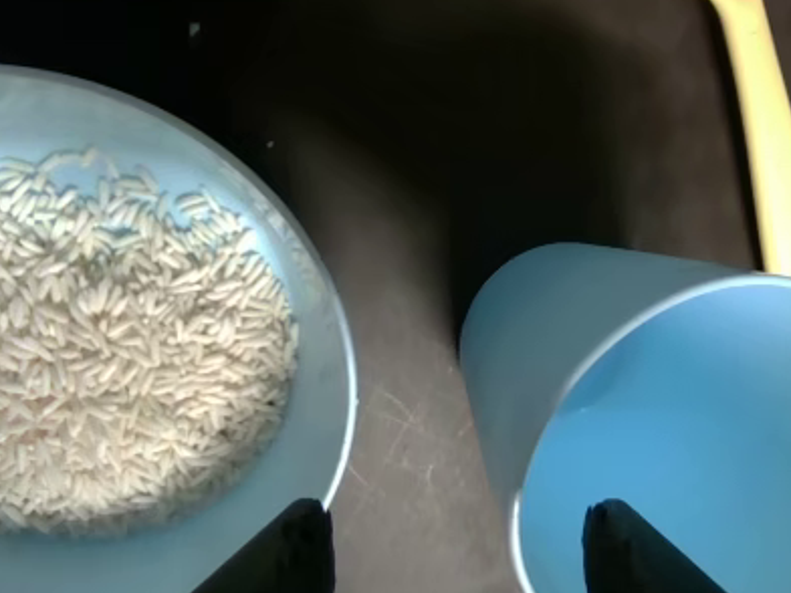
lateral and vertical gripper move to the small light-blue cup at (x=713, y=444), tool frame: right by 6.4 cm; down by 3.0 cm
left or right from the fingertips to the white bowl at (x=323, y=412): left
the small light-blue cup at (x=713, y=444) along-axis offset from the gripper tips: 5.8 cm
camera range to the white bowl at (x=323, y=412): 14.7 cm
